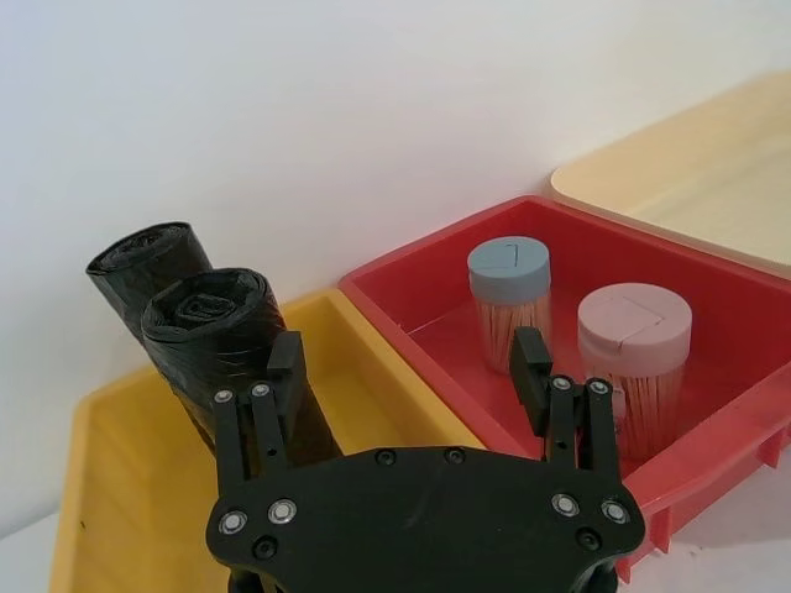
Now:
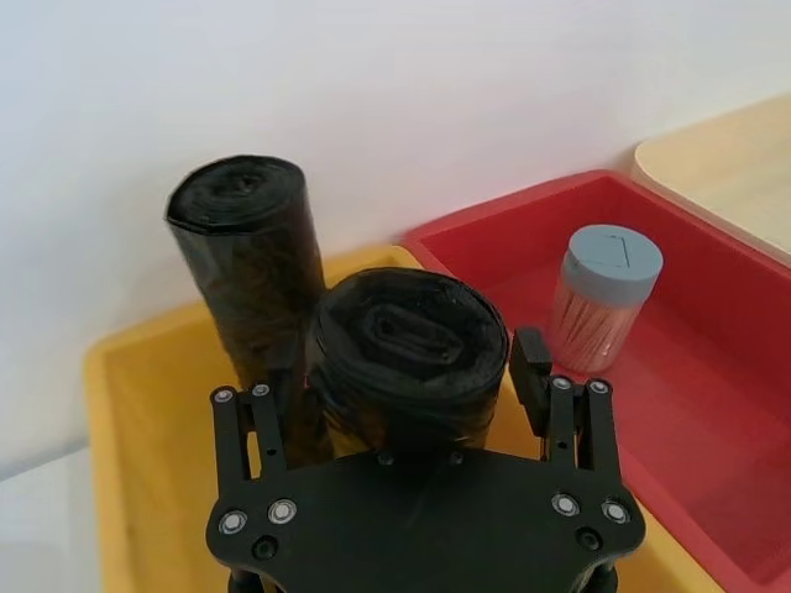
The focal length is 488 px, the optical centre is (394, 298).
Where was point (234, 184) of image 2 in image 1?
[140, 243]
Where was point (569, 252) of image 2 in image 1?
[468, 266]
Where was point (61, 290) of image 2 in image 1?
[57, 355]
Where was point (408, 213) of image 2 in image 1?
[340, 260]
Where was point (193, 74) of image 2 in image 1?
[129, 178]
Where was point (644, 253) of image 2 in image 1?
[533, 253]
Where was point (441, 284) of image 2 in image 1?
[239, 272]
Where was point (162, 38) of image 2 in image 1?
[102, 158]
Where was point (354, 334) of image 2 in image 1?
[169, 311]
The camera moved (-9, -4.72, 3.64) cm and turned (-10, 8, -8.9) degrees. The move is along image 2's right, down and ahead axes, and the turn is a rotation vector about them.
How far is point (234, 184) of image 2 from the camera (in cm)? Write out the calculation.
Match in image 1: (140, 243)
Lens distortion: small
With the camera's turn undone = (140, 243) rotated by (10, -8, 8.9) degrees = (52, 94)
Parallax in x = 52 - 234 = -182 px
Pixels from centre = 52 - 394 = -342 px
Depth = (focal length * move right - pixels from centre * move ahead) / parallax = (488 * (-9) - (-342) * 3.64) / (-182) = (-4392 - (-1244.88)) / (-182) = -3147.12 / (-182) = 17.3 cm
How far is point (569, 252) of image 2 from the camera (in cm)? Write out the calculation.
Match in image 1: (468, 266)
Lens distortion: small
With the camera's turn undone = (468, 266) rotated by (10, -8, 8.9) degrees = (411, 187)
Parallax in x = 411 - 569 = -158 px
Pixels from centre = 411 - 394 = 17 px
Depth = (focal length * move right - pixels from centre * move ahead) / parallax = (488 * (-9) - 17 * 3.64) / (-158) = (-4392 - 61.88) / (-158) = -4453.88 / (-158) = 28.2 cm
